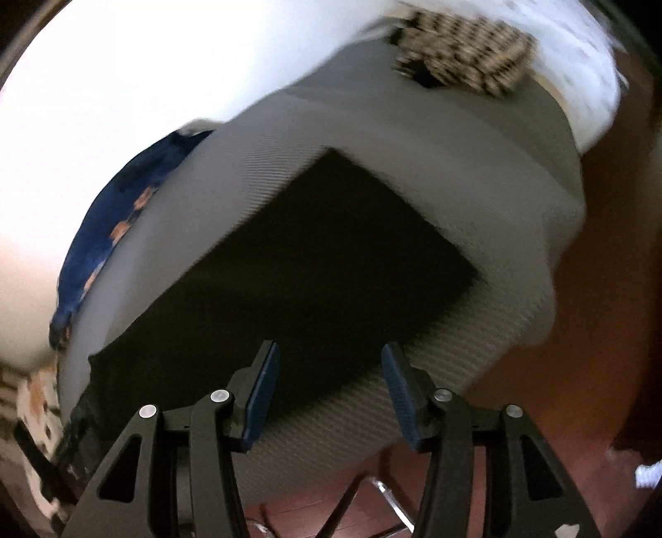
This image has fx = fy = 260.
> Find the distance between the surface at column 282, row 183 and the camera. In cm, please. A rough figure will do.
28 cm
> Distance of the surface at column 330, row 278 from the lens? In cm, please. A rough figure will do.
20 cm
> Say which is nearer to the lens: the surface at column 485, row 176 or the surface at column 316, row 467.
the surface at column 316, row 467
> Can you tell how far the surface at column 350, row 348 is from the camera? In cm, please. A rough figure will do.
17 cm
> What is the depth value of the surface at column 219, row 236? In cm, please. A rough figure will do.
28 cm
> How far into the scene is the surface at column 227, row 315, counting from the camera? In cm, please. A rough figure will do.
23 cm
